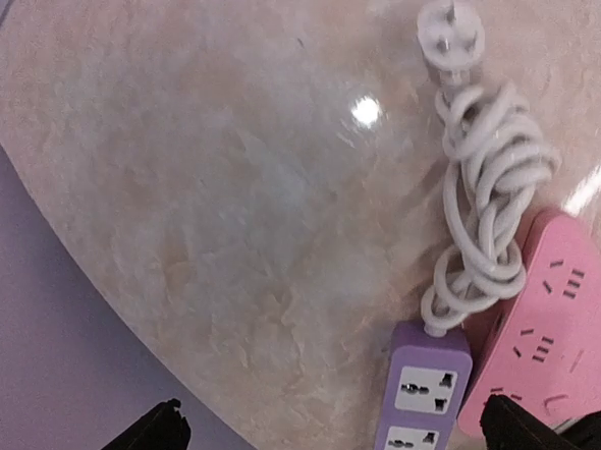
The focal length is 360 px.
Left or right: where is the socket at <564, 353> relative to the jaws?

right

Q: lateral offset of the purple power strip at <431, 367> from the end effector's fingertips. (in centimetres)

6.0 to the right

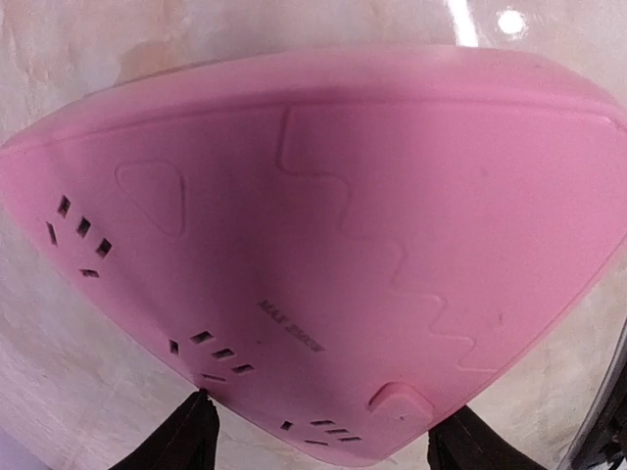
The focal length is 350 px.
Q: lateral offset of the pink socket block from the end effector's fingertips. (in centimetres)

0.2 to the right

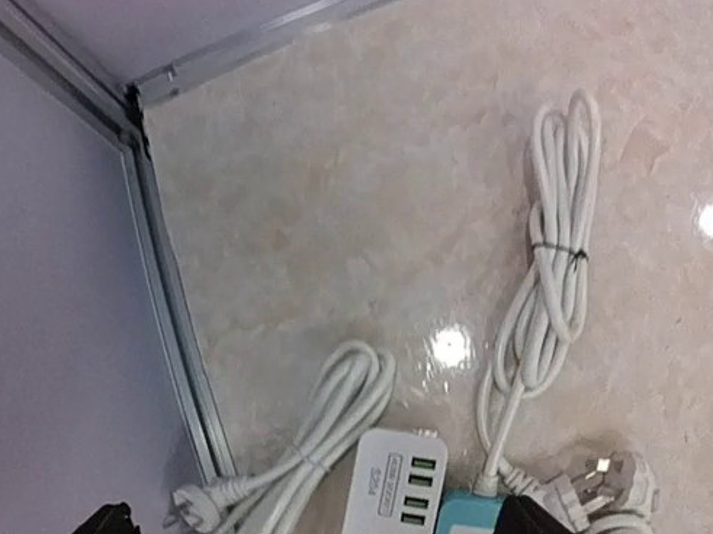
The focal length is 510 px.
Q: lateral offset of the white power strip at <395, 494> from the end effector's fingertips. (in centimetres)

4.6 to the right

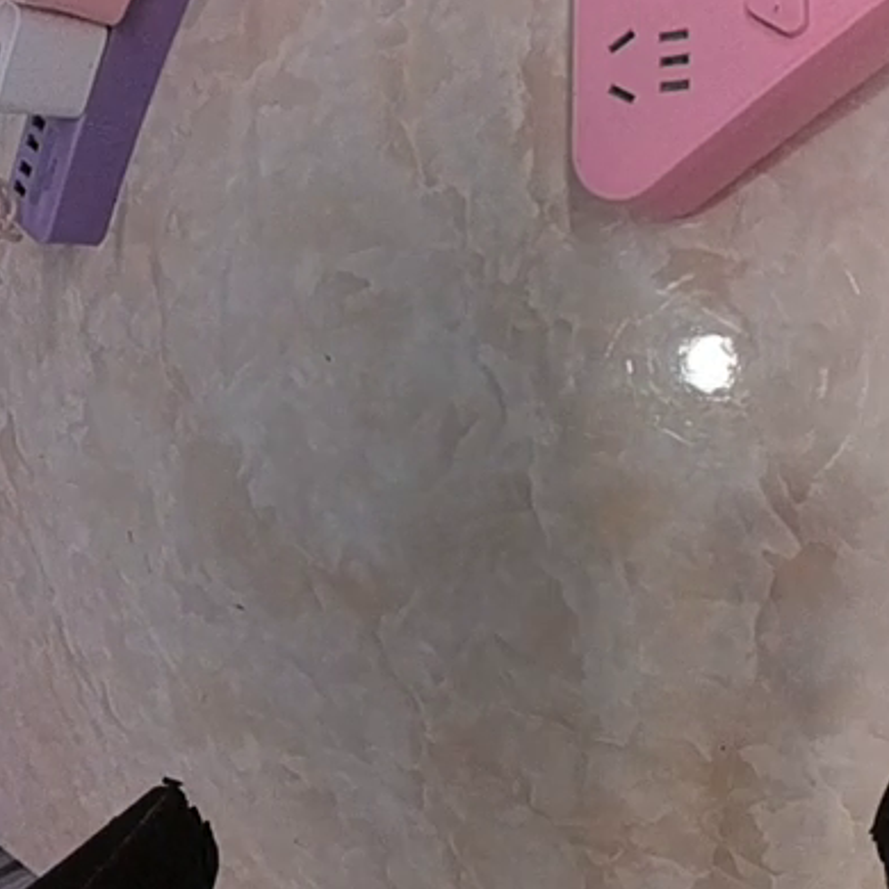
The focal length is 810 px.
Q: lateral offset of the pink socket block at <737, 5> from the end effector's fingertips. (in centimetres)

4.6 to the right

